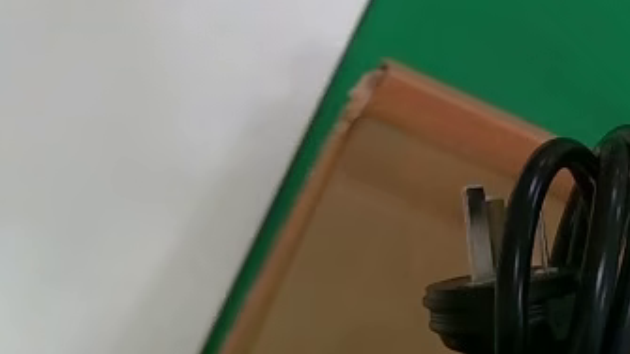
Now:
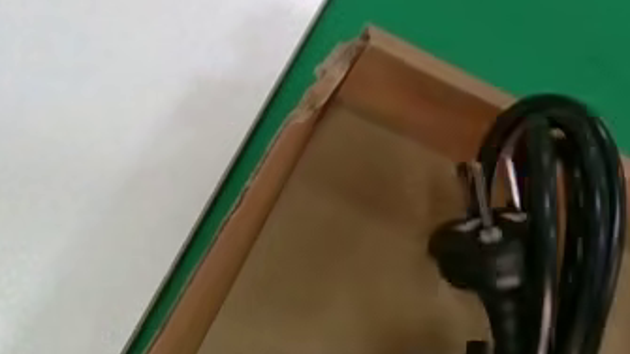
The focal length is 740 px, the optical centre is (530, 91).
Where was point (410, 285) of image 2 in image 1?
[425, 247]
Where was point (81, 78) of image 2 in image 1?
[180, 104]
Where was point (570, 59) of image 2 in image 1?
[541, 71]
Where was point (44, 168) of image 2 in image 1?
[160, 170]
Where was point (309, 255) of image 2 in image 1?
[349, 227]
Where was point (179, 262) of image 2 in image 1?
[258, 234]
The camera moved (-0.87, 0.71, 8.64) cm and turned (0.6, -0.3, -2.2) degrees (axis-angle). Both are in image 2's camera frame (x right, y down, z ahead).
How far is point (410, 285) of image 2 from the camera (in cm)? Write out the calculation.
Same point in image 1: (425, 247)
Lens distortion: small
Without the rotation = (425, 247) rotated by (-0.6, 0.3, 2.2) degrees = (423, 251)
Disparity in y = 251 - 285 = -34 px
Pixels from centre = 251 - 91 = 160 px
Depth = (focal length · move down - pixels from centre · move ahead) / disparity = (740 · 0.71 - 160 · 8.64) / (-34) = (525.4 - 1382.4) / (-34) = -857 / (-34) = 25.2 cm
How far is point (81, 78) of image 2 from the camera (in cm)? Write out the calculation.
Same point in image 1: (180, 104)
Lens distortion: small
Without the rotation = (180, 104) rotated by (-0.6, 0.3, 2.2) degrees = (184, 98)
Disparity in x = 184 - 81 = 103 px
Pixels from centre = 184 - 530 = -346 px
Depth = (focal length · move right - pixels from centre · move ahead) / disparity = (740 · (-0.87) - (-346) · 8.64) / 103 = (-643.8 - (-2989.44)) / 103 = 2345.64 / 103 = 22.8 cm
